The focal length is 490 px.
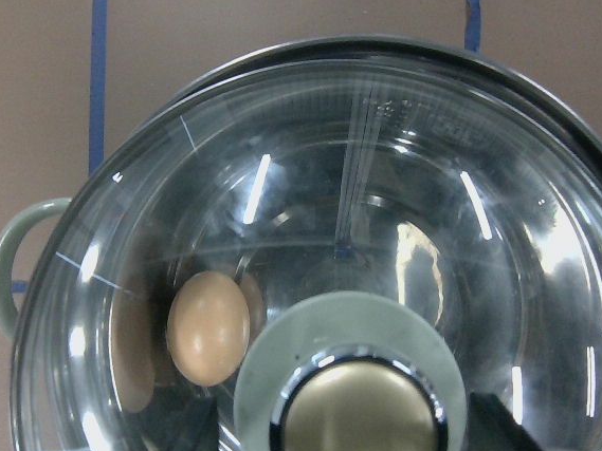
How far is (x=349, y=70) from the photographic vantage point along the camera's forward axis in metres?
0.193

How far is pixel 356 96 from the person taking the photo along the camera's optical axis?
20.4 centimetres

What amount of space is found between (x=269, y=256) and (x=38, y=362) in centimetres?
13.1

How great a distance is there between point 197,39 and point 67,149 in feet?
0.372

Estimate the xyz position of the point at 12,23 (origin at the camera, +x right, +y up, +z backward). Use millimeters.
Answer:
(-194, 136, -332)

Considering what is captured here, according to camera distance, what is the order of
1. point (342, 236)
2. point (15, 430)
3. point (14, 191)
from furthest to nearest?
point (14, 191) → point (342, 236) → point (15, 430)

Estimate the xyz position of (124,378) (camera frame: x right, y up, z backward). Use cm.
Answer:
(-7.4, -6.5, -20.6)

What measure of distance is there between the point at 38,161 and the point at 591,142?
32.0cm

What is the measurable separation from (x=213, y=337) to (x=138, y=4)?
0.227 metres

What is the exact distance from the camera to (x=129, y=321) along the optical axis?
21.3 cm

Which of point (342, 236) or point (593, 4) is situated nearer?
point (342, 236)

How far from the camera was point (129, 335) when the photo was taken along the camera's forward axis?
21.2 centimetres

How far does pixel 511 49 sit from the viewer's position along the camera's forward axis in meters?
0.313

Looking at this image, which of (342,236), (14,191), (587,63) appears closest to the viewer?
(342,236)

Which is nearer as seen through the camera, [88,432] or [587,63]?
[88,432]

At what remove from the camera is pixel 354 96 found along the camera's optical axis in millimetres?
204

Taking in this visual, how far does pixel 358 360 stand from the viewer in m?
0.127

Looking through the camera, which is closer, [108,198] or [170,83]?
[108,198]

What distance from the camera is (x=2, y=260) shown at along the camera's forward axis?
209 millimetres

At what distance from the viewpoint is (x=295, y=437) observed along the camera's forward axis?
128 mm

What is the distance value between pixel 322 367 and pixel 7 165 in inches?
11.72

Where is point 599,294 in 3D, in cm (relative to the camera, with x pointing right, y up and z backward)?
(12.4, -2.9, -20.3)

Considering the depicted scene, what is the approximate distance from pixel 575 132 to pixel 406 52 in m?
0.069
